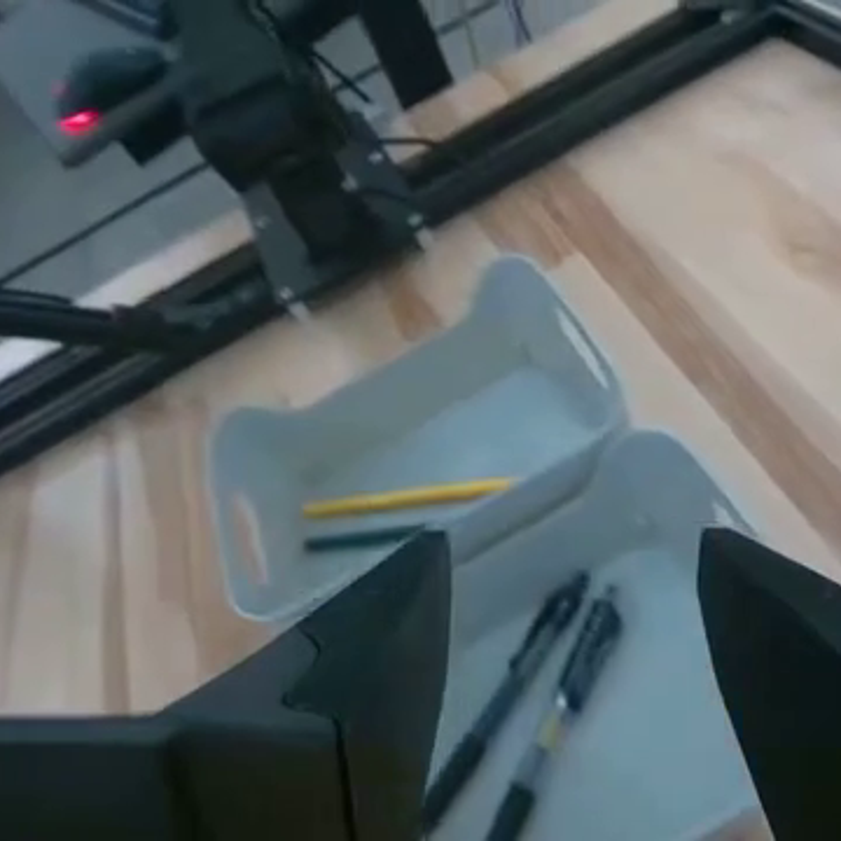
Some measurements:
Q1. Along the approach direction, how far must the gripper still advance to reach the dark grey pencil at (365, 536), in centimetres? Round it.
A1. 28

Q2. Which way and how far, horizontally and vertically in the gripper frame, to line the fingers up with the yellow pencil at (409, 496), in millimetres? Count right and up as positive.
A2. -62, -129

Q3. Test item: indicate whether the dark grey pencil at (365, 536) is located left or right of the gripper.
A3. left

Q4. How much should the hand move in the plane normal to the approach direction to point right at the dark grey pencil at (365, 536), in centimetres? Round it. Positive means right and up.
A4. -9, -15

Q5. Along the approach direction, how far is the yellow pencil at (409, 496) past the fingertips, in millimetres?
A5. 287

